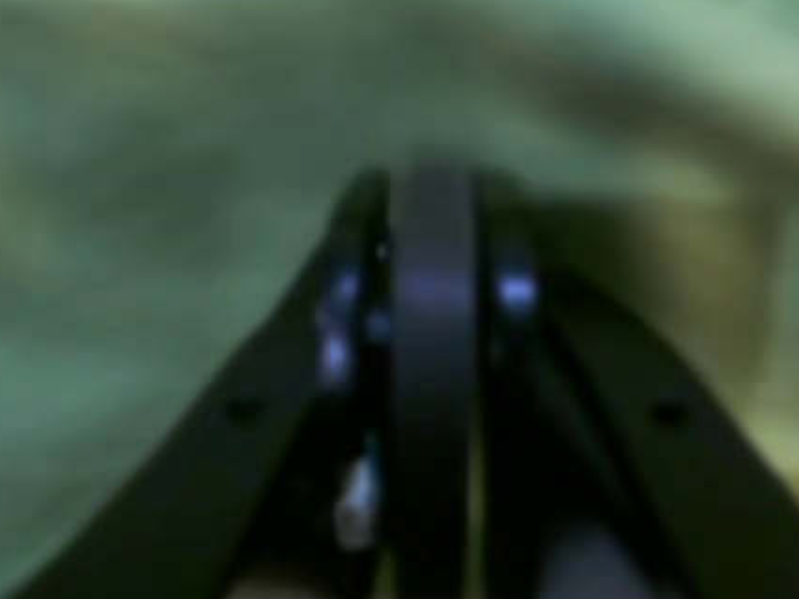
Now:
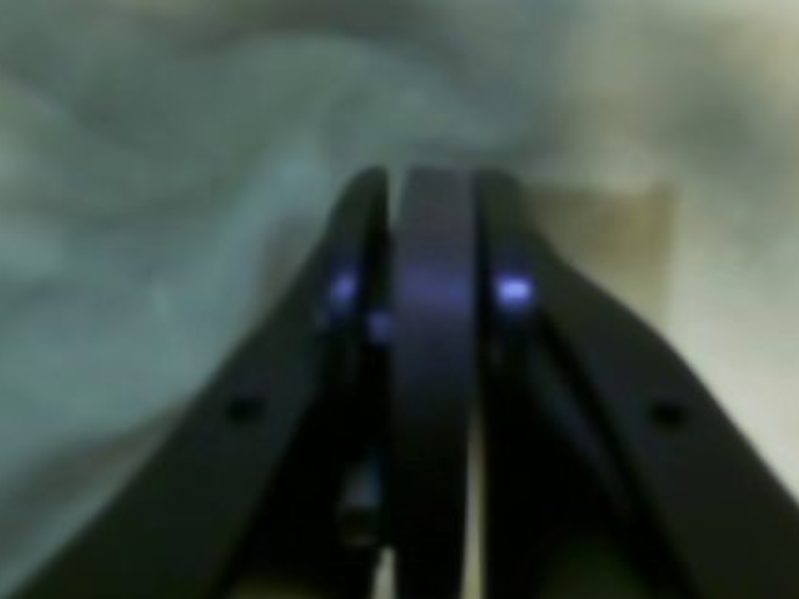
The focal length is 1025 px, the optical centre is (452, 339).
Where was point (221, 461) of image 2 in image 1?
on the gripper
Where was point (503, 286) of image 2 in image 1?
on the gripper
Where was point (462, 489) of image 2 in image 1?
on the gripper
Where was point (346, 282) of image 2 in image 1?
on the gripper
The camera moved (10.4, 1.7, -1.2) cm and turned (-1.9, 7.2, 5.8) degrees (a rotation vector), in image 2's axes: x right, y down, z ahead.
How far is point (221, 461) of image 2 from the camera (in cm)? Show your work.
In image 1: it moves with the camera, so can't triangulate
Depth ≈ 7.7 cm
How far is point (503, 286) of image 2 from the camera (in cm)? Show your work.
In image 1: it moves with the camera, so can't triangulate
Depth ≈ 9.6 cm
